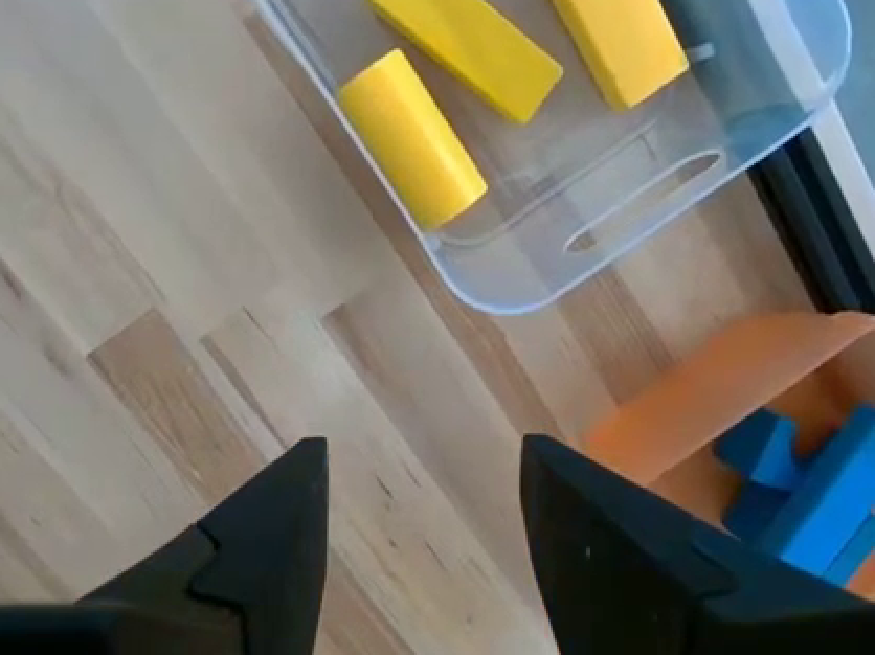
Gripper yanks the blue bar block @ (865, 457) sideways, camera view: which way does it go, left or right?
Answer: Left
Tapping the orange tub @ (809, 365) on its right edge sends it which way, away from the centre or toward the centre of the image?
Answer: Toward the centre
